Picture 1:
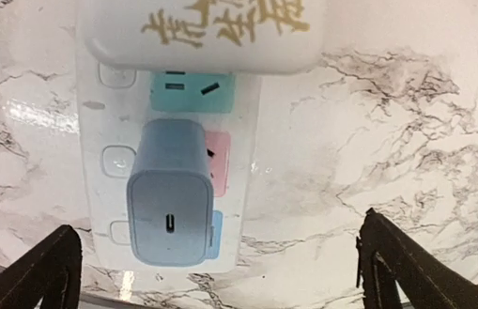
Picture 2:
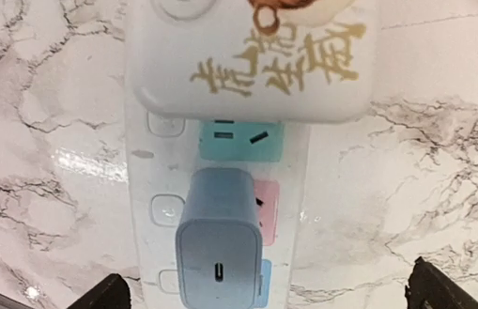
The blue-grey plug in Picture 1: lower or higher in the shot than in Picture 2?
higher
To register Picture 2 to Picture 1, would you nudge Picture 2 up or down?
up
